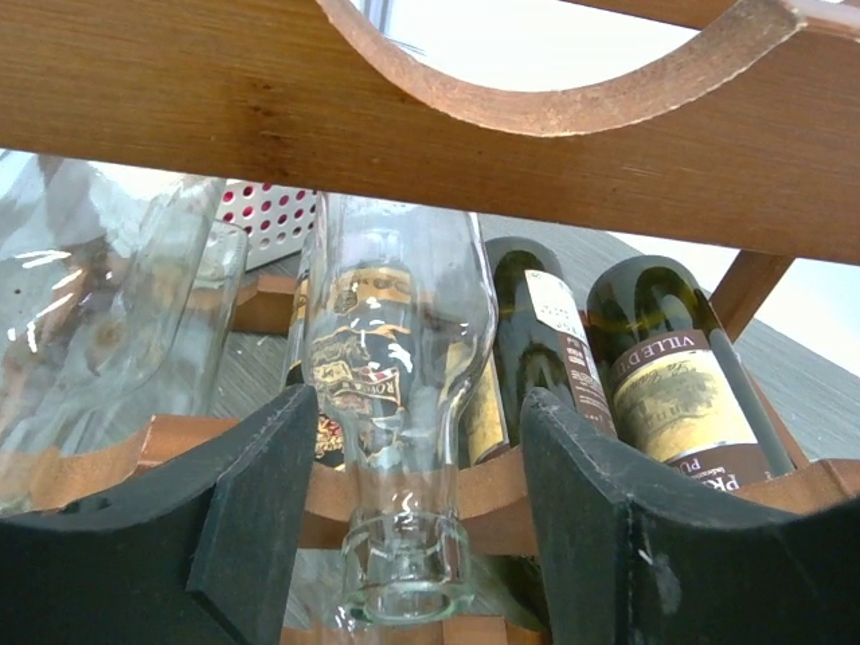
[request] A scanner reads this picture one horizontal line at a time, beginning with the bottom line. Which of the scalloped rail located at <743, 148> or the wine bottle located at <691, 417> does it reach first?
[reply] the wine bottle
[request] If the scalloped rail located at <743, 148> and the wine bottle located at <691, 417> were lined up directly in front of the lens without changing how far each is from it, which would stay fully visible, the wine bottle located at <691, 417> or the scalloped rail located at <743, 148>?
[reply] the scalloped rail
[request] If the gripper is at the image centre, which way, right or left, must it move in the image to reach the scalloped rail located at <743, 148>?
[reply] right
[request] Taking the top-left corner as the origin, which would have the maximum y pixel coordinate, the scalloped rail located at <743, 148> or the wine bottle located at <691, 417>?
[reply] the wine bottle
